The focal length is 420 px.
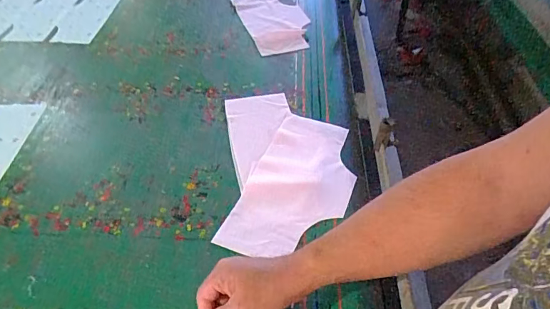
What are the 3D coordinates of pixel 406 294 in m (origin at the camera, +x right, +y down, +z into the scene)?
(0.171, 0.181, 0.532)

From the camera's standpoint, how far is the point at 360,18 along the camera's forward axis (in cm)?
103.8

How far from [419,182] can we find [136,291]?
0.39 meters

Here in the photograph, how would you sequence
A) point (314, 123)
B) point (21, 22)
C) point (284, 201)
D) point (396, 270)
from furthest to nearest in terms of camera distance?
point (21, 22)
point (314, 123)
point (284, 201)
point (396, 270)

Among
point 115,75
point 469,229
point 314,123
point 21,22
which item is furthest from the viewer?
point 21,22

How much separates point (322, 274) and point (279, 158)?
30.2 centimetres

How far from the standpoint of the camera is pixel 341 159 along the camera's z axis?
2.403 feet

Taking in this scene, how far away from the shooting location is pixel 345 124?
82.3 centimetres

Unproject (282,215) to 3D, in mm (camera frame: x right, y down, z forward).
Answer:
(12, 93, 639)

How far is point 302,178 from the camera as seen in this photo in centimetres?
69.0

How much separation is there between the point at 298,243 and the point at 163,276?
196 millimetres

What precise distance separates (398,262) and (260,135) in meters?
0.39

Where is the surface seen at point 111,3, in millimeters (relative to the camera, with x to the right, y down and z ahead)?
(-453, -419, 1195)

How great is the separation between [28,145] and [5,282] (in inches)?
11.41

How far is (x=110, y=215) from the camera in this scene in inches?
25.54

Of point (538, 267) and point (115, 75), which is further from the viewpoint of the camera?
point (115, 75)

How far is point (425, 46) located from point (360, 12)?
0.69 meters

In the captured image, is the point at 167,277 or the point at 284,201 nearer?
the point at 167,277

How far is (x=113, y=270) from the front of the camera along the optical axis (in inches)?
22.86

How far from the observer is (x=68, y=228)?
635 millimetres

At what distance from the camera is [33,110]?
840 mm

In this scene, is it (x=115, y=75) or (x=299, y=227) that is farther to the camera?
(x=115, y=75)

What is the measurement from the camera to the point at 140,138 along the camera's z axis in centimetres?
77.3
